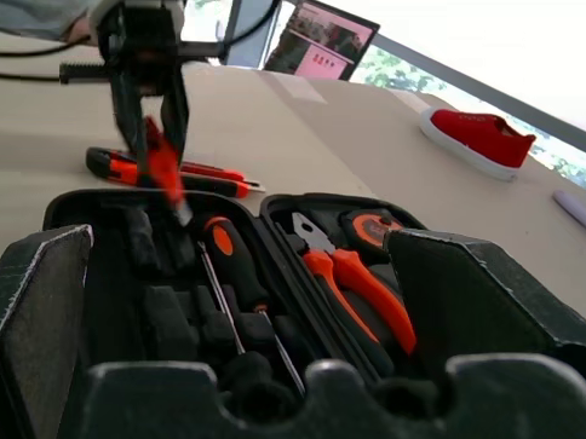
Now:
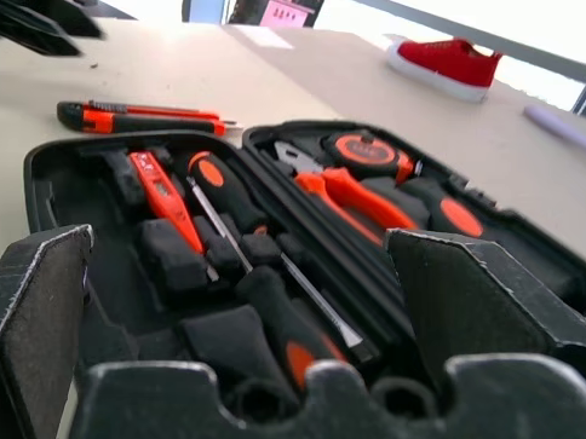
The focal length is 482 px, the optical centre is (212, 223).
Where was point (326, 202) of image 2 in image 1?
[329, 287]
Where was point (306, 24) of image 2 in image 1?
[343, 76]
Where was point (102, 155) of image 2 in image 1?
[121, 208]
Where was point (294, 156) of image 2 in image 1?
[309, 230]
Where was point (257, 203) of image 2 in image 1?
[262, 279]
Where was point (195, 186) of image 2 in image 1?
[204, 253]
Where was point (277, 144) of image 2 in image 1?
[295, 215]
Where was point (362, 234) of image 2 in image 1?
[362, 326]
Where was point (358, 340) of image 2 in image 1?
out of view
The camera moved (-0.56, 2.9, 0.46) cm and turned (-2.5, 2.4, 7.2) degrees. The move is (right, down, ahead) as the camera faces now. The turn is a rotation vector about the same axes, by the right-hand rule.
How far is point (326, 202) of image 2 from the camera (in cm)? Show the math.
Same point in image 1: (329, 287)
Lens distortion: small
With the camera's turn undone = (329, 287) rotated by (2.5, -2.4, -7.2) degrees = (313, 252)
Shift in y = 252 - 202 = 50 px
Pixels from centre = 252 - 223 = 29 px
Depth = (focal length × move down - pixels from centre × move ahead) / shift = (482 × 2.9 - 29 × 0.46) / 50 = (1397.8 - 13.34) / 50 = 1384.46 / 50 = 27.7 cm
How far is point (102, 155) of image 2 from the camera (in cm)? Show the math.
Same point in image 1: (121, 208)
Lens distortion: small
With the camera's turn undone = (121, 208) rotated by (2.5, -2.4, -7.2) degrees = (97, 200)
Shift in y = 200 - 155 = 45 px
Pixels from centre = 200 - 223 = -23 px
Depth = (focal length × move down - pixels from centre × move ahead) / shift = (482 × 2.9 - (-23) × 0.46) / 45 = (1397.8 - (-10.58)) / 45 = 1408.38 / 45 = 31.3 cm
